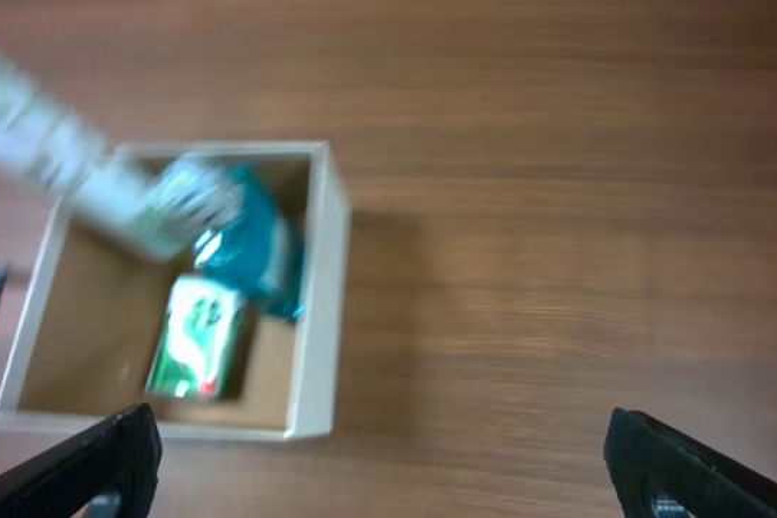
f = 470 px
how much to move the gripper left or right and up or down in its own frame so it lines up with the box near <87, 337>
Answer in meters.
It's 0.229 m to the left and 0.125 m down in the gripper's frame.

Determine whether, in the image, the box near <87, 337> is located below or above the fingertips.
In the image, the box near <87, 337> is above the fingertips.

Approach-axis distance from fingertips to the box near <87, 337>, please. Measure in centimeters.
It's 21.4 cm.

